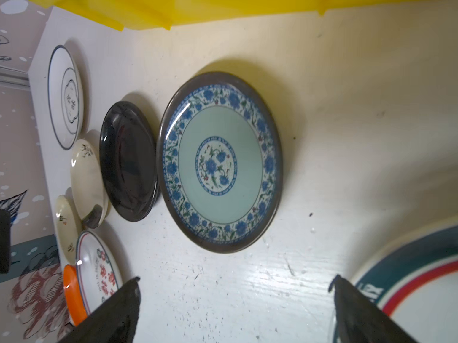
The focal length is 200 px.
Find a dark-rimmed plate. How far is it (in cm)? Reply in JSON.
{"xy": [127, 137], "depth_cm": 27.8}
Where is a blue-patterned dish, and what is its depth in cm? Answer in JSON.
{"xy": [219, 152], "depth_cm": 19.0}
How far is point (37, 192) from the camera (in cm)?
62.2
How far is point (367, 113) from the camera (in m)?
0.123
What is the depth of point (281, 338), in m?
0.173
